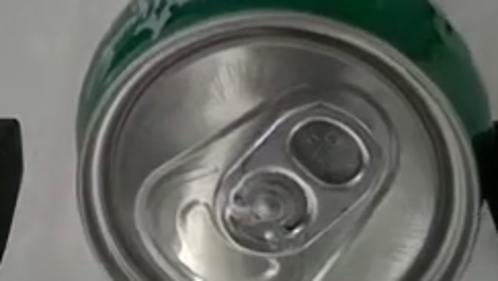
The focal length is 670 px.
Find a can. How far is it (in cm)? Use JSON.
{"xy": [283, 113], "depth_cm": 9.2}
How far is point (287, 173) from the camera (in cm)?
9.4
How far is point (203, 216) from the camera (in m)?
0.10
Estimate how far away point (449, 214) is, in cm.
9.3
